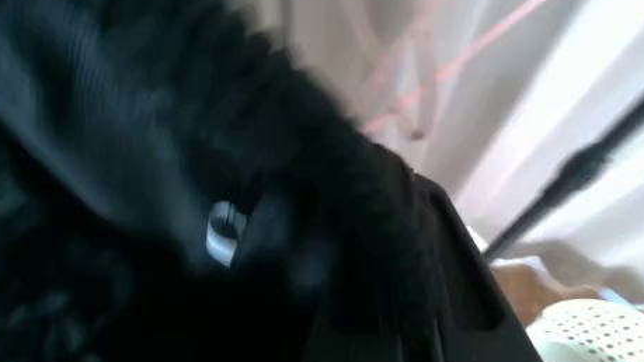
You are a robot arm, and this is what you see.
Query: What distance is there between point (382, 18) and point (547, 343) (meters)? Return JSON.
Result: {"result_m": 0.901}
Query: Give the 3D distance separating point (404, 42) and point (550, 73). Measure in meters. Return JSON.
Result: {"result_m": 0.222}
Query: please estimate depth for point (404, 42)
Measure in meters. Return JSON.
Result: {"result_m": 0.716}
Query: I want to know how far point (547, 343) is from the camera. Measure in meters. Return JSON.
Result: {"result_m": 1.095}
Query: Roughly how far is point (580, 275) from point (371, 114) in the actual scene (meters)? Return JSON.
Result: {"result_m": 0.726}
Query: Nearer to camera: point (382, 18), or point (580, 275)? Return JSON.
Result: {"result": "point (382, 18)"}
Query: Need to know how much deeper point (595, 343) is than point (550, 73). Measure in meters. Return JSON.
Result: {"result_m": 0.393}
